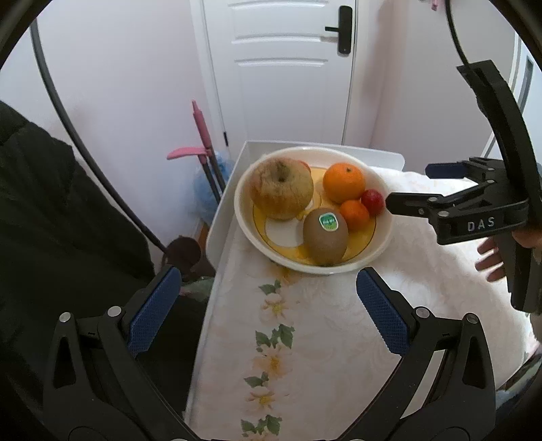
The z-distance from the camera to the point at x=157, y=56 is 0.557 metres.
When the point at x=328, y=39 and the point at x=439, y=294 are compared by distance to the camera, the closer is the point at x=439, y=294.
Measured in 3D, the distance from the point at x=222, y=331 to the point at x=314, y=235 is 0.133 metres.
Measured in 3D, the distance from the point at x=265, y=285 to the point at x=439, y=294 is 0.217 metres.
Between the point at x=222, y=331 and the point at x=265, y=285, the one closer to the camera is the point at x=222, y=331.
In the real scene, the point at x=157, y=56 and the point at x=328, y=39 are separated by 0.780 metres, point to point.
